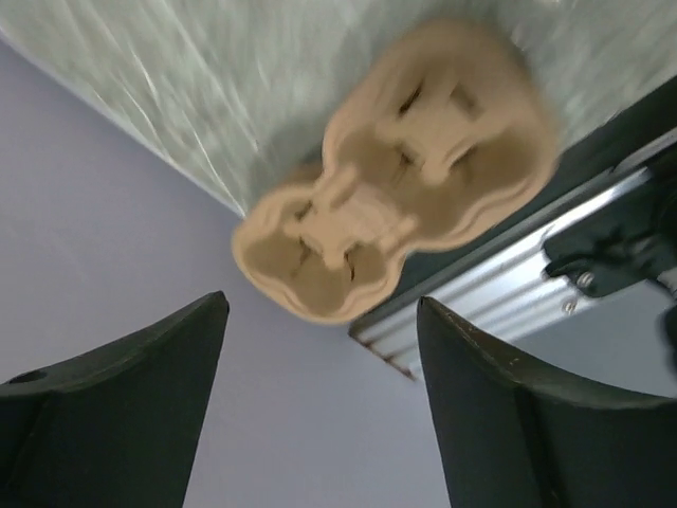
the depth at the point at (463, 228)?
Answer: 236mm.
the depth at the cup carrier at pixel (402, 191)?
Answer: 253mm.
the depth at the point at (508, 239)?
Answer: 321mm.
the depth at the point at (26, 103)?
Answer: 314mm.
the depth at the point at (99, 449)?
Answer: 74mm.
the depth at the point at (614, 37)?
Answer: 220mm.
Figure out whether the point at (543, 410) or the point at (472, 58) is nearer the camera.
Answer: The point at (543, 410).
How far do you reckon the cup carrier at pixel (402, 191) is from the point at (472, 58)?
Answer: 89mm.
